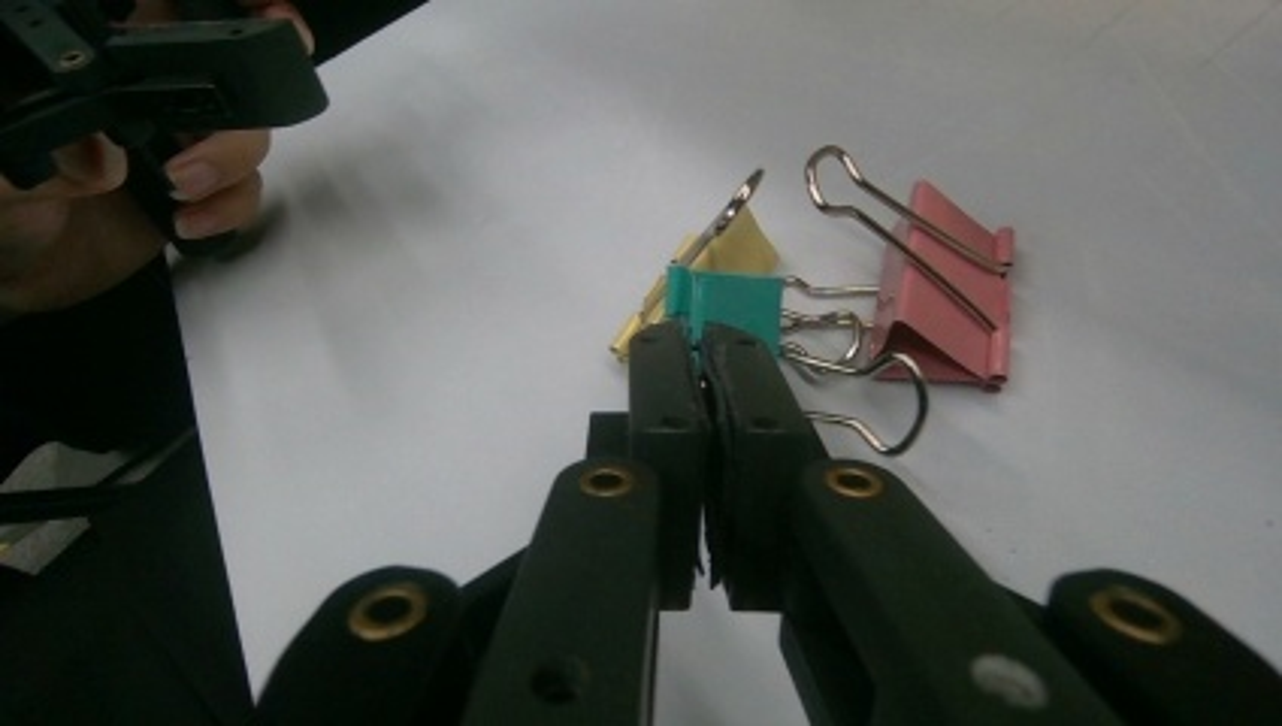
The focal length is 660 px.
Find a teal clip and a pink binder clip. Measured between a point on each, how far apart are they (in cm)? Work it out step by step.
Teal clip: at (733, 297), depth ≈ 12.7 cm
Pink binder clip: at (941, 325), depth ≈ 13.0 cm
Gap across the image ≈ 4.2 cm
Depth gap = 13.0 - 12.7 = 0.3 cm
Distance = √(gap across the image² + depth gap²) = √(4.2² + 0.3²) = 4.2 cm
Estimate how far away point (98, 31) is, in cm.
15.5
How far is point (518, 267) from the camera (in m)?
0.210
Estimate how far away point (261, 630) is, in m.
0.153
